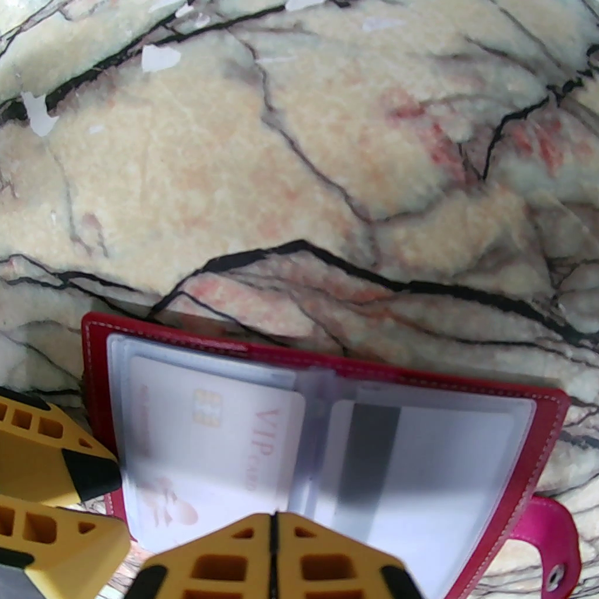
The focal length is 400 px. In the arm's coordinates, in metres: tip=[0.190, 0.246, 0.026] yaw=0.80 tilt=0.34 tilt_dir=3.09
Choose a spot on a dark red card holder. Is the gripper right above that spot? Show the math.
Dark red card holder: pixel (554, 402)
Spot straight below the gripper: (298, 461)
Gap right in the picture ≈ 0.077 m
Gap up in the picture ≈ 0.017 m
Picture right, in the arm's axes = (cos(yaw), sin(yaw)) = (cos(0.80), sin(0.80)) = (0.697, 0.717)
Picture up, in the arm's axes = (-sin(yaw), cos(yaw)) = (-0.717, 0.697)
Move = gap right × picture right + gap up × picture up = 0.077 × (0.697, 0.717) + 0.017 × (-0.717, 0.697) = (0.041, 0.067) m
Target = tip + move = (0.190, 0.246) + (0.041, 0.067) = (0.231, 0.313) m
Distance to move = √(0.041² + 0.067²) = 0.079 m
Lined up (within 0.02 m)? 0.079 ≥ 0.02, so no
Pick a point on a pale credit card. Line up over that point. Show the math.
Pale credit card: pixel (210, 446)
Spot straight below the gripper: (298, 461)
Gap right in the picture ≈ -0.028 m
Gap up in the picture ≈ 0.001 m
Picture right, in the arm's axes = (cos(yaw), sin(yaw)) = (cos(0.80), sin(0.80)) = (0.697, 0.717)
Picture up, in the arm's axes = (-sin(yaw), cos(yaw)) = (-0.717, 0.697)
Move = gap right × picture right + gap up × picture up = -0.028 × (0.697, 0.717) + 0.001 × (-0.717, 0.697) = (-0.020, -0.019) m
Target = tip + move = (0.190, 0.246) + (-0.020, -0.019) = (0.170, 0.227) m
Distance to move = √((-0.020)² + (-0.019)²) = 0.028 m
Lined up before the move (within 0.02 m)? 0.028 ≥ 0.02, so no
